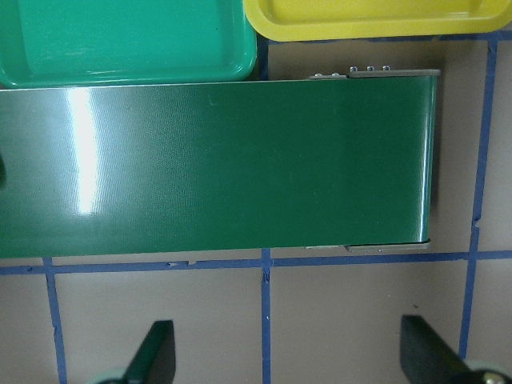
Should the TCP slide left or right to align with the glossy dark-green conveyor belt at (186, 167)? Left.
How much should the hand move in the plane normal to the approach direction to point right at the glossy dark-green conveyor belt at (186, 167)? 76mm left / 60mm up.
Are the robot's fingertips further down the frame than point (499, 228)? Yes.
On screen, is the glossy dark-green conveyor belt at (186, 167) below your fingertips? No.
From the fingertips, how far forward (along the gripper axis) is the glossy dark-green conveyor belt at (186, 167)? 177mm.
